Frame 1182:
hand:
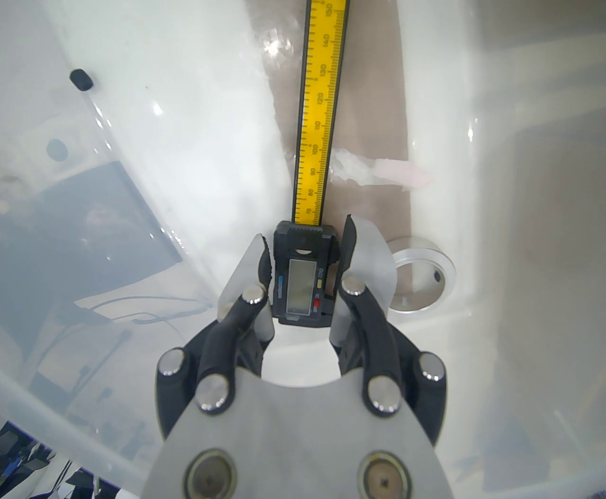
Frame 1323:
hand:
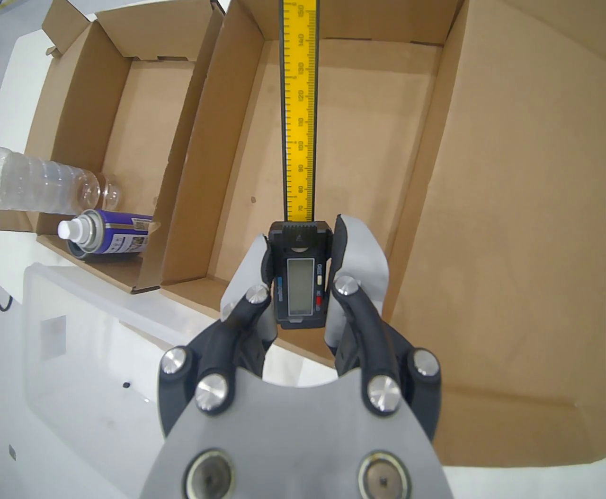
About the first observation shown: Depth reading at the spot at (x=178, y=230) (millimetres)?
132 mm.
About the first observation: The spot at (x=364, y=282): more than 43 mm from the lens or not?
Yes.
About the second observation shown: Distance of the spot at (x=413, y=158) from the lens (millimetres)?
220 mm.
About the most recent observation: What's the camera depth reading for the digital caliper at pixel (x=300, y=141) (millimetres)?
106 mm.
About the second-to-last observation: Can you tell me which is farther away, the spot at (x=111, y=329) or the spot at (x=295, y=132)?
The spot at (x=111, y=329).
